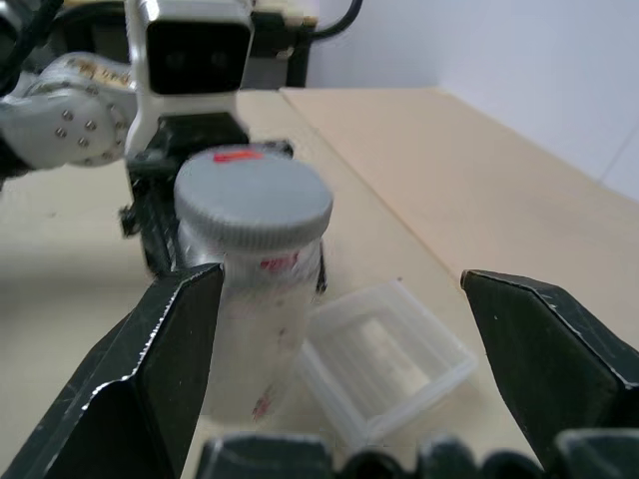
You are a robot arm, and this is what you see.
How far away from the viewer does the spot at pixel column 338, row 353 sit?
Somewhere near 0.301 m.

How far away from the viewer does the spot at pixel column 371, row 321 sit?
Somewhere near 0.328 m.

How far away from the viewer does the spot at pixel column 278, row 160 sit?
Somewhere near 0.144 m.

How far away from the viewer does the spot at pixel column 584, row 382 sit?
Somewhere near 0.063 m.

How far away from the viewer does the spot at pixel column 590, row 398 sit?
Somewhere near 0.062 m.

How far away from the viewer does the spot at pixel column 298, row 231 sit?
Somewhere near 0.111 m.

